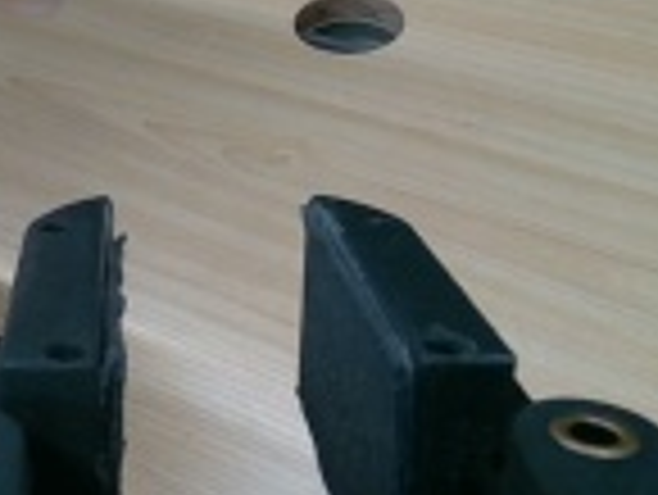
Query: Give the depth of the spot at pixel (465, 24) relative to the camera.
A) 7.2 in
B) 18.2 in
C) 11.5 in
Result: B
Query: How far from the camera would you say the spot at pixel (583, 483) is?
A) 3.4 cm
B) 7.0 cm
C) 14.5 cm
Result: B
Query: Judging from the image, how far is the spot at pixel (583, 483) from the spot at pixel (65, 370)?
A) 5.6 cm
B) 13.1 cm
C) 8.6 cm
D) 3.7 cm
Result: D
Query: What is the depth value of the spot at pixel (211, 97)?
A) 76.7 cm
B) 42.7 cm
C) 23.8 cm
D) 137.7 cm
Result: B
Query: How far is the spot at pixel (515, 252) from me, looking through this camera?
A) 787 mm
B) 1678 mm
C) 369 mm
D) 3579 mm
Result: C
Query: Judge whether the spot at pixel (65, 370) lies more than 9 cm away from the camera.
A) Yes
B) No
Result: B
